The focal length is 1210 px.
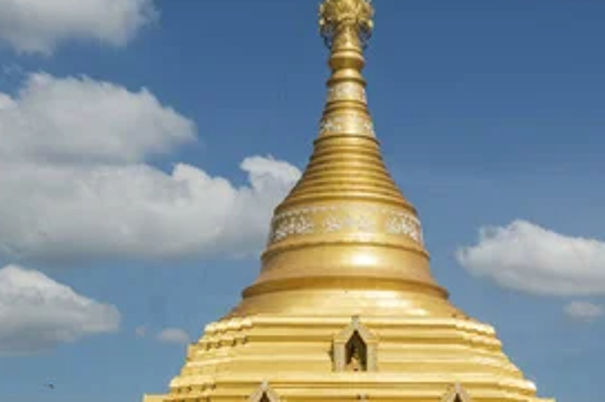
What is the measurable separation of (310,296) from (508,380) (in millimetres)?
6826

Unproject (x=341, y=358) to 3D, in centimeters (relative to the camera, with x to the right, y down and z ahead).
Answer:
(114, 459, 3518)

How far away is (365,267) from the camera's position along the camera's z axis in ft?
127

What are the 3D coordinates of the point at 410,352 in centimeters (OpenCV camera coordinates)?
(319, 447, 3563)

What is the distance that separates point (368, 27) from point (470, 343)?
46.1 ft

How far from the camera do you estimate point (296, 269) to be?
3923cm

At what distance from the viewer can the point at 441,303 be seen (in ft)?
129

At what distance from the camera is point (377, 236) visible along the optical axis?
39.3m

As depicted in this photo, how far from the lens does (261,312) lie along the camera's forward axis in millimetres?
38589

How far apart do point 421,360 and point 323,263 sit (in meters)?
5.37

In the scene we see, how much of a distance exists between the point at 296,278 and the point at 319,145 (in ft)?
20.2

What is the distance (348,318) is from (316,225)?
4494 millimetres

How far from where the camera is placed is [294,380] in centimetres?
3430

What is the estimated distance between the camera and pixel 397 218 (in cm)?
4041

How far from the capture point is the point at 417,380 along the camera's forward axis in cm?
3413

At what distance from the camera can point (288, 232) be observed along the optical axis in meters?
40.5

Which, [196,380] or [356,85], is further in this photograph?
[356,85]

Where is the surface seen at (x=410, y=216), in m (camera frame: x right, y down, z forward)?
(3.69, 0.53, 41.17)

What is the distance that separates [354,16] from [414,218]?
8.49 meters
